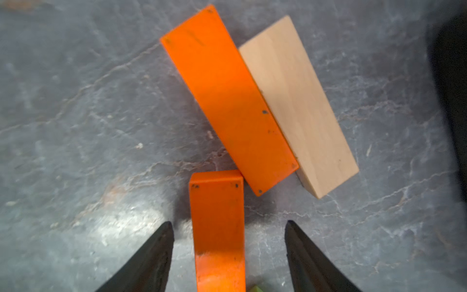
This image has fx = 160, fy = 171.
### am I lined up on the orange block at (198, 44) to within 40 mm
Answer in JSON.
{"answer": false}

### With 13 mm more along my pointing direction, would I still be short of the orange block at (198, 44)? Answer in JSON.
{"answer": true}

